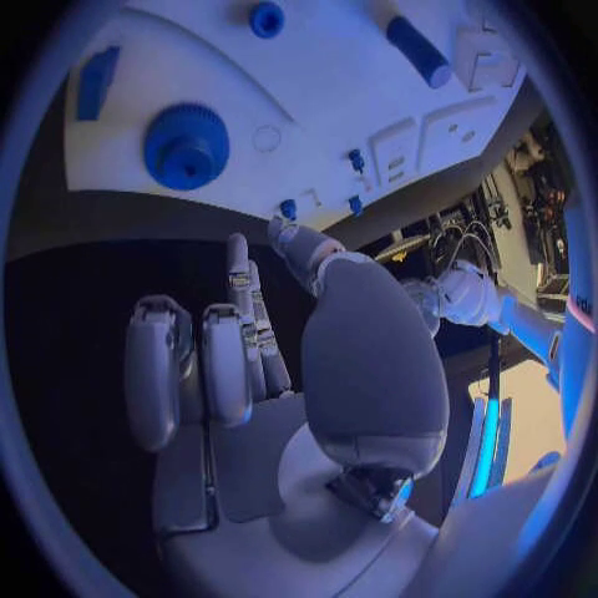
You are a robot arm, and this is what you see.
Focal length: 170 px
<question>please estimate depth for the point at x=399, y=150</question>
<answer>5.8 inches</answer>
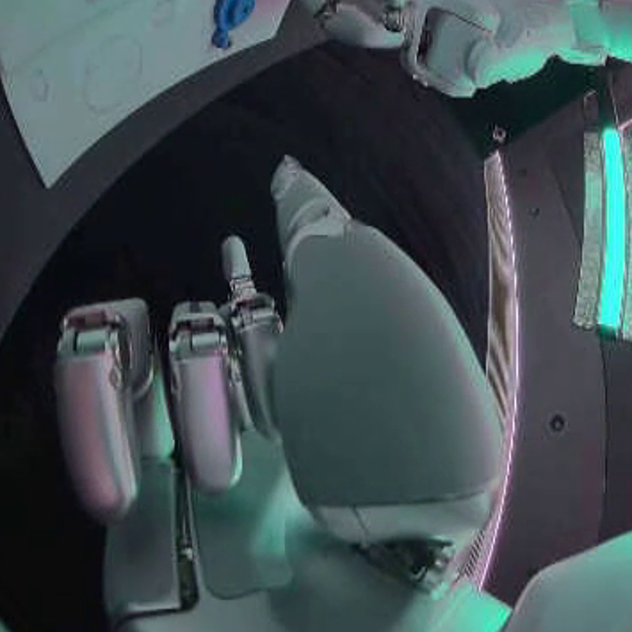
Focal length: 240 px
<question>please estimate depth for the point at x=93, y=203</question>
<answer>8.3 inches</answer>
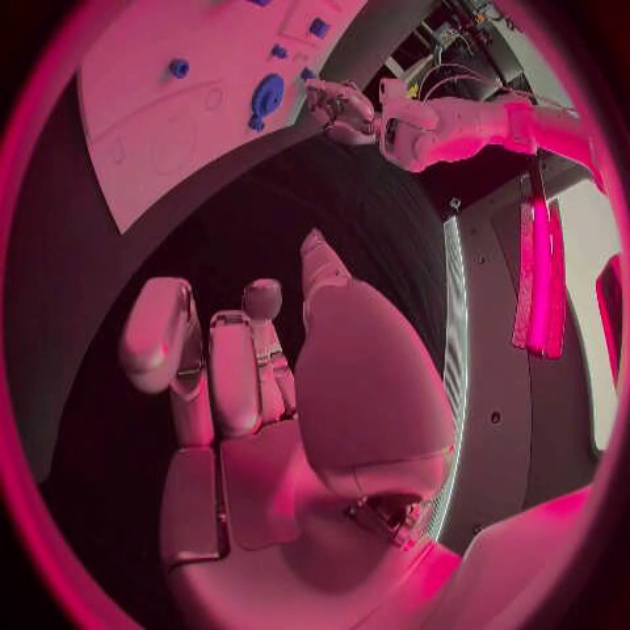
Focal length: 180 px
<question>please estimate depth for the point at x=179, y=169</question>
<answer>6.6 inches</answer>
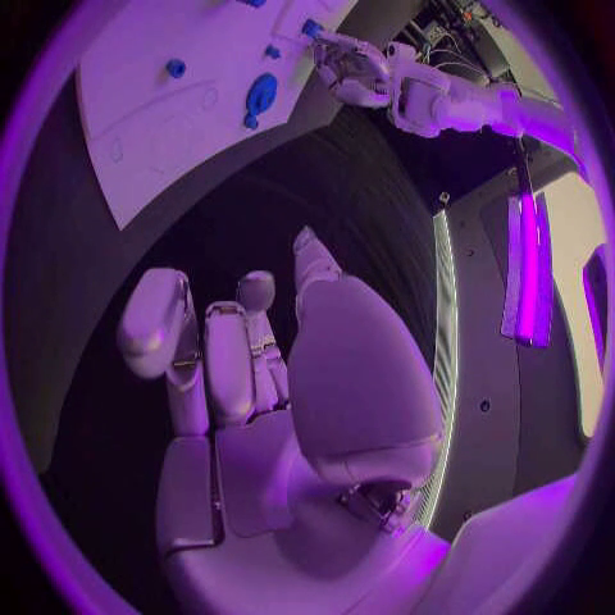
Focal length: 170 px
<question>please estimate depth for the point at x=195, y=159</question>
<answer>7.6 inches</answer>
